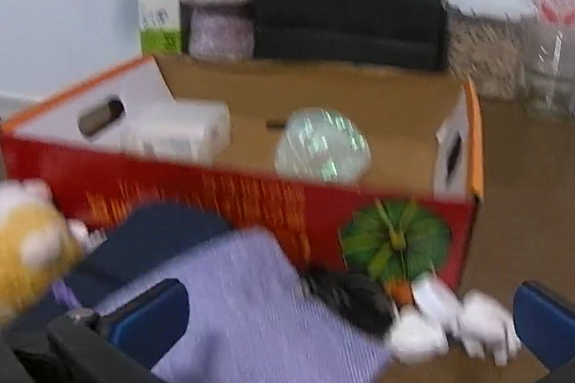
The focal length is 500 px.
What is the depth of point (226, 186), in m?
0.269
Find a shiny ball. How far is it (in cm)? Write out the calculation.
Position in the image: (322, 144)
Endpoints: (278, 139), (369, 151)
Span in the image = sqrt((369 - 278)**2 + (151 - 139)**2) = 92 px
Physical span ~ 6.6 cm
Distance = focal length * physical span / span in the image = 500 * 6.6 / 92 = 35.9 cm
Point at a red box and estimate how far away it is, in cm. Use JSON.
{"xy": [244, 199], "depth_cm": 27.1}
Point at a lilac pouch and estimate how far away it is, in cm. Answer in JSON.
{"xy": [250, 325], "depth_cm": 20.7}
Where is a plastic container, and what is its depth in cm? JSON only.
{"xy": [182, 130], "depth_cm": 40.1}
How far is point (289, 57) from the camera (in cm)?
68.1
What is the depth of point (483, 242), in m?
0.338
